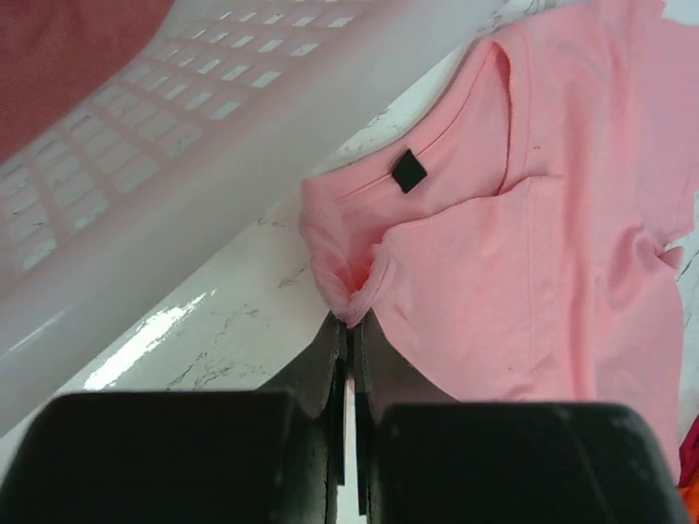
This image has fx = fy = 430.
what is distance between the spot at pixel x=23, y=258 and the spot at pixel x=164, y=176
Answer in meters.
Roughly 0.029 m in a straight line.
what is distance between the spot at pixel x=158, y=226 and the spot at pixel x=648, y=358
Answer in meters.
Roughly 0.488 m in a straight line.
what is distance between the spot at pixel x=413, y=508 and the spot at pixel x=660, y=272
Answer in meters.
Roughly 0.428 m in a straight line.
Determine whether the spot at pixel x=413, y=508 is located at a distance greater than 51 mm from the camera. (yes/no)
No
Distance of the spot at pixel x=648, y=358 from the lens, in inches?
The camera is 16.6 in from the spot at pixel x=648, y=358.
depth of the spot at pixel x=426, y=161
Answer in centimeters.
Roughly 22.2 cm from the viewpoint.
